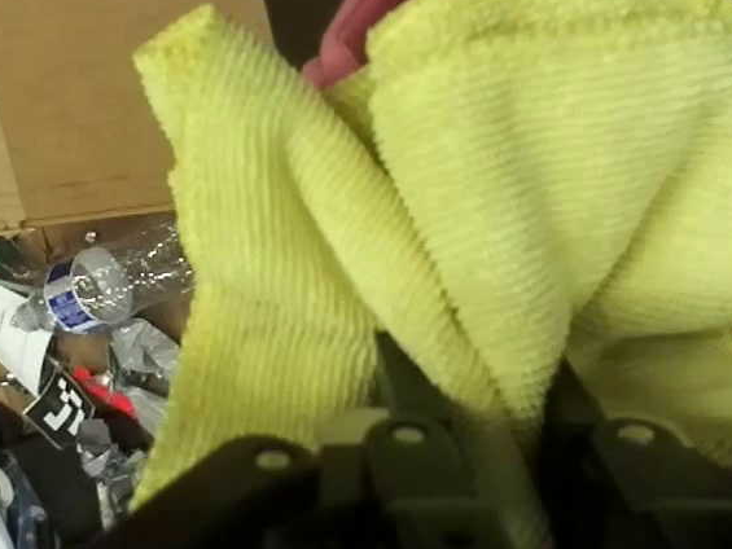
(1) Give the 3D distance separating the spot at x=200, y=227 and the spot at x=482, y=242.
Solution: around 4.5 cm
(2) I'd like the distance from the camera to the spot at x=200, y=227.
Solution: around 15.1 cm
(3) the spot at x=176, y=459 further than 29 cm from cam
Write 1 for yes and 0 for no.
Solution: 0
(4) What is the distance between the spot at x=489, y=185 and the spot at x=540, y=35, measured point to point?
Solution: around 2.3 cm
(5) Give me the direct distance from the spot at x=262, y=360 to the spot at x=176, y=459.
Solution: around 2.1 cm
